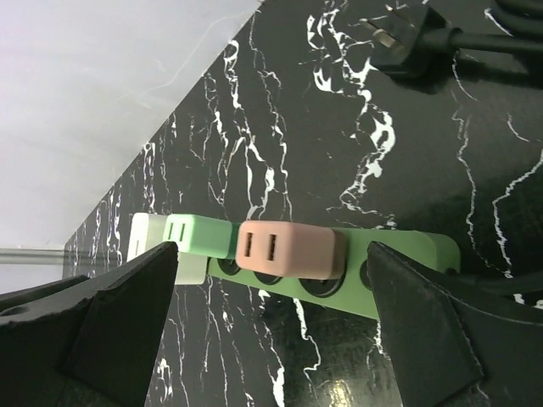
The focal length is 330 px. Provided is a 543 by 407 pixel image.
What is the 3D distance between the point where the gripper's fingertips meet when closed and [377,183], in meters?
0.094

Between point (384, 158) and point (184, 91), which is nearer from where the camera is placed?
point (384, 158)

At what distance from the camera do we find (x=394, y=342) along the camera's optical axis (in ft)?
0.379

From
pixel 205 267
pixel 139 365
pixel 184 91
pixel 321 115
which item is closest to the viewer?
pixel 139 365

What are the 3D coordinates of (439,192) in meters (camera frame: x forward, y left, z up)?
(0.179, -0.089, 0.008)

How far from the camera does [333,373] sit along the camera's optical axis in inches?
8.33

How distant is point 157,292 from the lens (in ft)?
0.410

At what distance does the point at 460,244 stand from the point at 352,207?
0.228ft

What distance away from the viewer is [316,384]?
220mm

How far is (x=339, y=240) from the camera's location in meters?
0.175

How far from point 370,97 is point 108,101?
1.120 feet

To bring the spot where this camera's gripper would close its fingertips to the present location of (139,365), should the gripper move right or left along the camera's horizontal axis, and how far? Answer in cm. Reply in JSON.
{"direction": "left", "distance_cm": 4.3}

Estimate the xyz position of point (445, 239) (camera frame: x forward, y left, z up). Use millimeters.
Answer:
(161, -83, -16)

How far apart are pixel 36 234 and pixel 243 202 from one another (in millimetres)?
677

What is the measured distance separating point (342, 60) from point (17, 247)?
88.8 cm

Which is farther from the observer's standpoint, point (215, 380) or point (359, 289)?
point (215, 380)

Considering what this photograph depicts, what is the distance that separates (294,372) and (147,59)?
1.152 feet

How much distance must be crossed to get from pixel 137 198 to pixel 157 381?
25.8 cm

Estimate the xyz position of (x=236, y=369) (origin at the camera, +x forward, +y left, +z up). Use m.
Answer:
(0.282, 0.033, -0.139)

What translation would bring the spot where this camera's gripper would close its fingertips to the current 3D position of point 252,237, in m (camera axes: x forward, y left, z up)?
(0.021, 0.010, 0.004)

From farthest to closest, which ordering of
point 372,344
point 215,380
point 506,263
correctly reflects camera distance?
point 215,380 → point 372,344 → point 506,263

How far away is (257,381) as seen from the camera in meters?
0.261

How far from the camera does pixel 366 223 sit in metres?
0.210

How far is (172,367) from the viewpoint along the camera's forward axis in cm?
35.9

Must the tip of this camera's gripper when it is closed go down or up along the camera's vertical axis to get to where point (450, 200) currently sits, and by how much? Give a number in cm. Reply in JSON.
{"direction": "up", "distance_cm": 2.3}

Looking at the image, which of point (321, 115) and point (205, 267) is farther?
point (205, 267)

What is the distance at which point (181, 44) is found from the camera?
35.9cm
